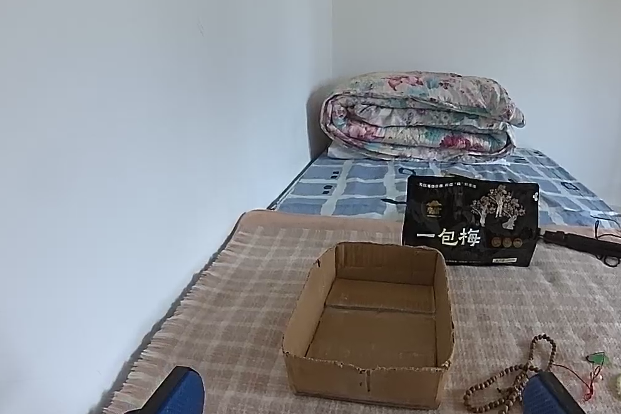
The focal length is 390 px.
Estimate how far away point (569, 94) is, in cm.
158.8
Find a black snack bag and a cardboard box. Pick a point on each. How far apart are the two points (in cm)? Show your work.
Black snack bag: pixel (477, 222), depth ~ 63.1 cm
Cardboard box: pixel (369, 332), depth ~ 49.1 cm
Difference across the image ~ 24.4 cm
Depth difference = 63.1 - 49.1 = 14.0 cm
Total distance = sqrt(difference across the image**2 + depth difference**2) = sqrt(24.4**2 + 14.0**2) = 28.1 cm
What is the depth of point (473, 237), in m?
0.637
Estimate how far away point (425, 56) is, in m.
1.607
